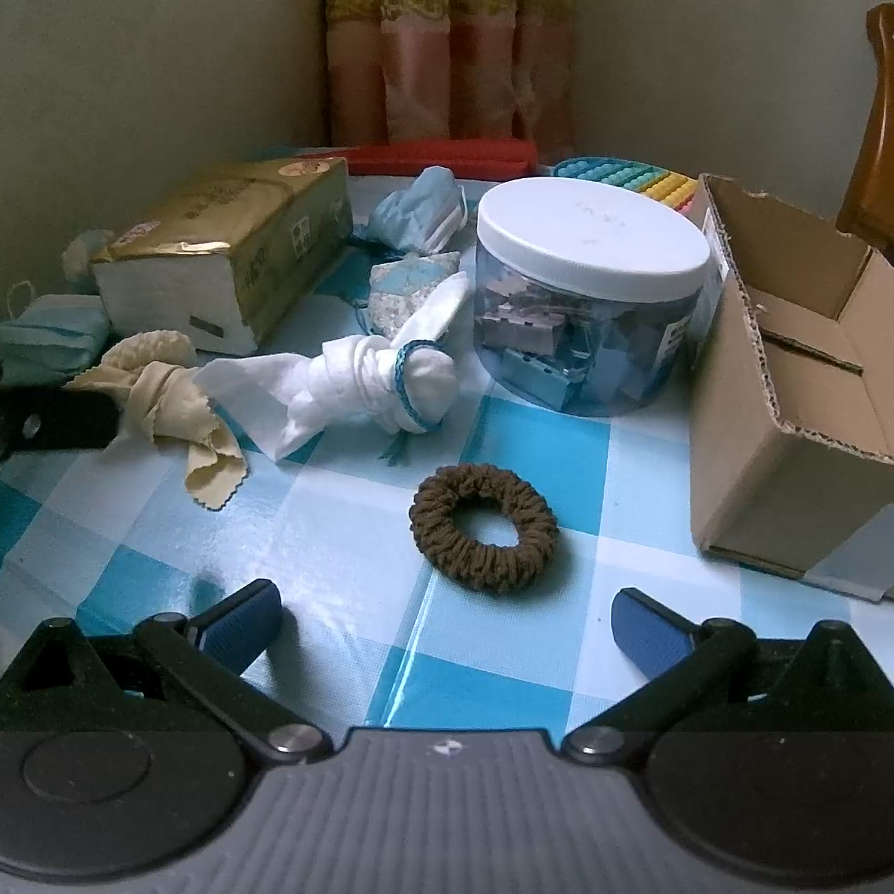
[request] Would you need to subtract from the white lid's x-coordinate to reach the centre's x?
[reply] yes
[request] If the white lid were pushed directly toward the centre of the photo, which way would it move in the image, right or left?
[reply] left
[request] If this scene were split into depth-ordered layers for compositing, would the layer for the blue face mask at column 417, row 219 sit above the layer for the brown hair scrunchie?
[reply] no
